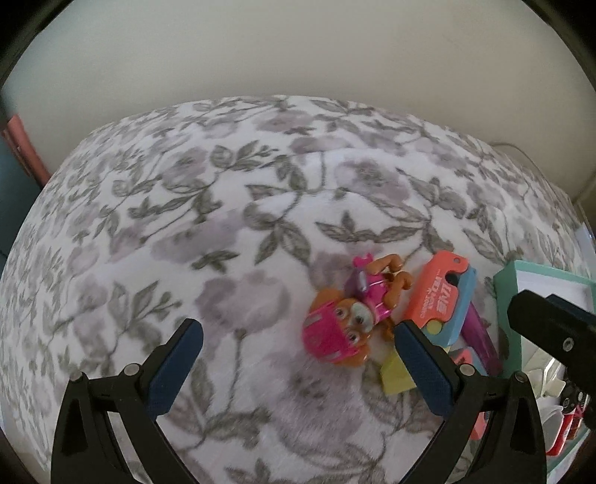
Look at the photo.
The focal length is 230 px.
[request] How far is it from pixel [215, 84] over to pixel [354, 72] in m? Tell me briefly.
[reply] roughly 0.248 m
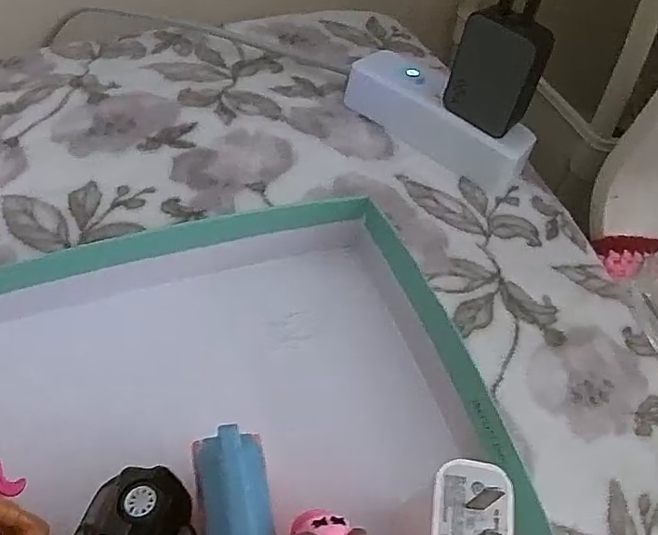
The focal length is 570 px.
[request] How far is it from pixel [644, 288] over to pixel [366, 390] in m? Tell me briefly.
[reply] roughly 0.200 m
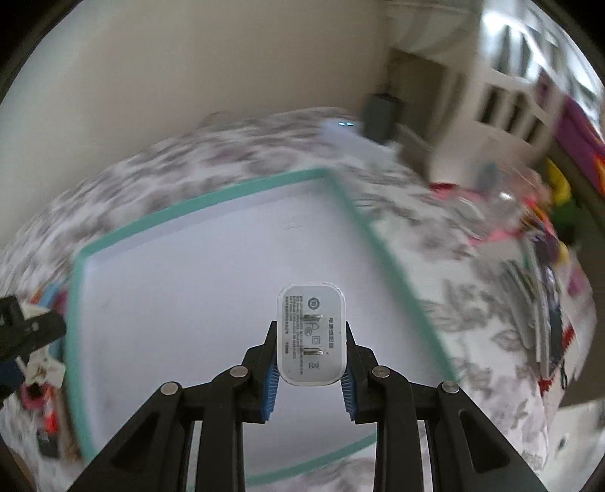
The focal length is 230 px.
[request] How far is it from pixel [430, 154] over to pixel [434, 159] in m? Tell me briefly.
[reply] roughly 0.009 m
